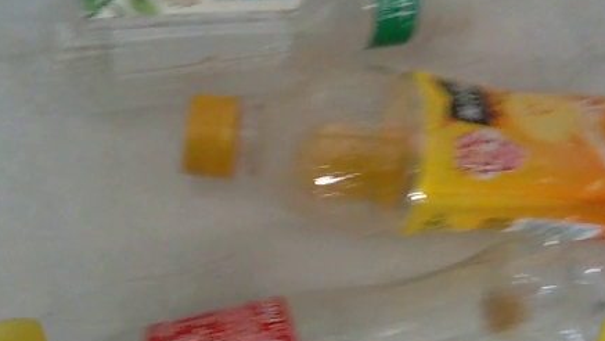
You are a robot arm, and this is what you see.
### In this photo, which edge of the loose-looking orange cap located at 212,135 faces toward the orange juice bottle located at 546,161: right or left?
(a) left (b) right
(b)

### To shift a digital zoom from framing the orange juice bottle located at 546,161 to framing the loose-looking orange cap located at 212,135, which horizontal direction must the view pan in the image, left or right?
(a) right (b) left
(b)

